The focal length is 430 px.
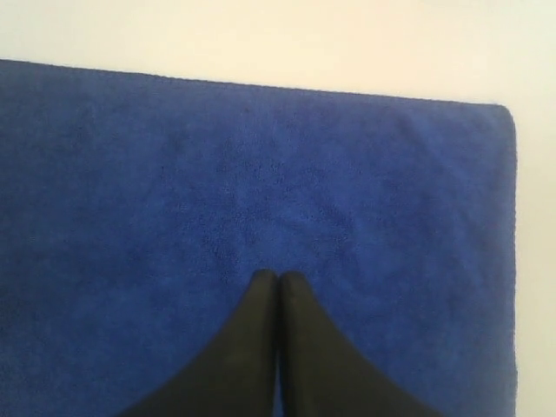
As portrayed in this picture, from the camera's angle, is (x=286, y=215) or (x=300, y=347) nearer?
(x=300, y=347)

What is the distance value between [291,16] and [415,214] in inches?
5.08

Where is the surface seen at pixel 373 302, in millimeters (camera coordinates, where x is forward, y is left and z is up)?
(196, -44, -51)

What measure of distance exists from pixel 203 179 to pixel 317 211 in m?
0.06

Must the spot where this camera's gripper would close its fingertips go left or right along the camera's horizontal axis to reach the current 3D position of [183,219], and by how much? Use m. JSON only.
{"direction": "left", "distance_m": 0.043}

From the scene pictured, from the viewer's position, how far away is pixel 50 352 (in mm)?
183

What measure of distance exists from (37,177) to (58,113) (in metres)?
0.03

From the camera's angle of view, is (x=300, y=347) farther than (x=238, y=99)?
No

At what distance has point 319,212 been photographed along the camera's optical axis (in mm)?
206

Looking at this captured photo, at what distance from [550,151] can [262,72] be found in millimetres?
156

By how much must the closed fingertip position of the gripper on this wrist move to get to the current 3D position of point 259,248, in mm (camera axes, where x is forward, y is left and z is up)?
(80, 8, 5)

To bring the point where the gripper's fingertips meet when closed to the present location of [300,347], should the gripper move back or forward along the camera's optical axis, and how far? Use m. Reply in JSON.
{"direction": "back", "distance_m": 0.041}

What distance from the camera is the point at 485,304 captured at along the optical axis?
198 mm

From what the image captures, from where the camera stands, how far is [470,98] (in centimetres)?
23.2

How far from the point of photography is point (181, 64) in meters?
0.23

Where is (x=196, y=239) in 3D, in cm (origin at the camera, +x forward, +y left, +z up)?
(20.0, 3.7, -2.3)

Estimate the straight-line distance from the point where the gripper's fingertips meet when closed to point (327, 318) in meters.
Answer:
0.03

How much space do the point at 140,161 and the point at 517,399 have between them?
0.672ft

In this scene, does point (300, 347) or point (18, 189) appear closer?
point (300, 347)

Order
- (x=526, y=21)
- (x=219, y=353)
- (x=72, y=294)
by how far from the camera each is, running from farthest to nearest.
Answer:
(x=526, y=21)
(x=72, y=294)
(x=219, y=353)

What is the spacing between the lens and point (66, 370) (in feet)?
0.60

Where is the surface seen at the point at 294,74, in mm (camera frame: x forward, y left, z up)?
(232, -9, 63)

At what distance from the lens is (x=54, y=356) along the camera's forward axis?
0.600 ft

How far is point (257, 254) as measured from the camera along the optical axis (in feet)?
0.65

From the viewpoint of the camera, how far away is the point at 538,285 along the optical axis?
206 millimetres

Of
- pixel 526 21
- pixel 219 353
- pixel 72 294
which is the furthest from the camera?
pixel 526 21

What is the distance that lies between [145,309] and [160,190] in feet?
0.18
